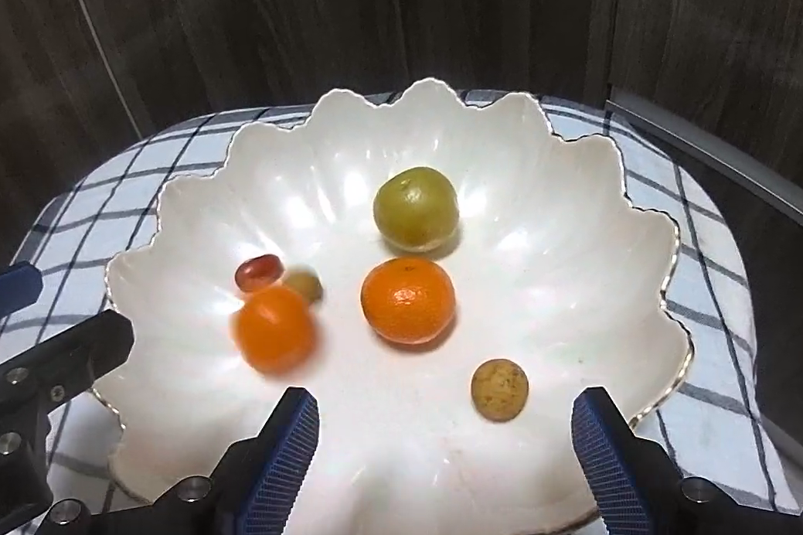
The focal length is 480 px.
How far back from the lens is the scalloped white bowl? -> The scalloped white bowl sits about 19.1 cm away.
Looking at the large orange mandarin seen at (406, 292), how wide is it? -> My estimate is 4.5 cm.
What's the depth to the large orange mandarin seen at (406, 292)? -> The camera is 21.9 cm from the large orange mandarin seen at (406, 292).
